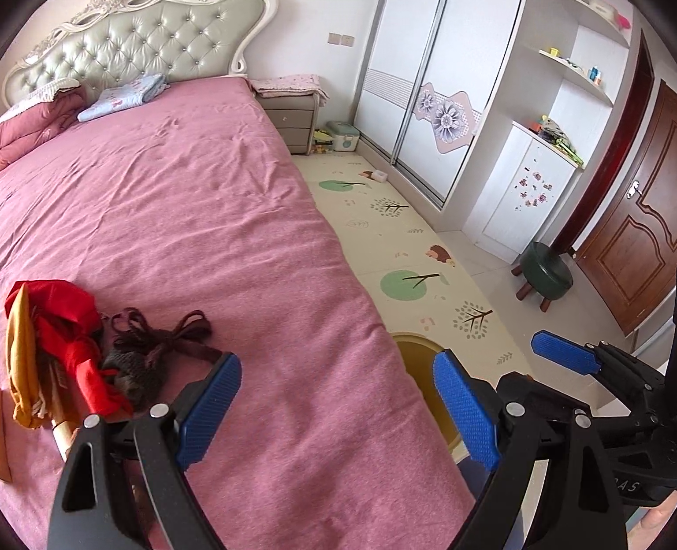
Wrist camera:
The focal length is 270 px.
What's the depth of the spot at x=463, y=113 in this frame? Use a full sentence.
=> Seen from the camera, the spot at x=463, y=113 lies at a depth of 1.071m.
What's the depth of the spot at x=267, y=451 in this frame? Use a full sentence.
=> Seen from the camera, the spot at x=267, y=451 lies at a depth of 0.176m.
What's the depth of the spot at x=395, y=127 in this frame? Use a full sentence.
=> Seen from the camera, the spot at x=395, y=127 lies at a depth of 1.533m.
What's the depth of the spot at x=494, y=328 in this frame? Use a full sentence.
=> Seen from the camera, the spot at x=494, y=328 lies at a depth of 1.010m.
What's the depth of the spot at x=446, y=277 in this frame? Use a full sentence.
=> Seen from the camera, the spot at x=446, y=277 lies at a depth of 1.158m.
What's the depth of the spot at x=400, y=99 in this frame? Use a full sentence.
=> Seen from the camera, the spot at x=400, y=99 lies at a depth of 1.413m.
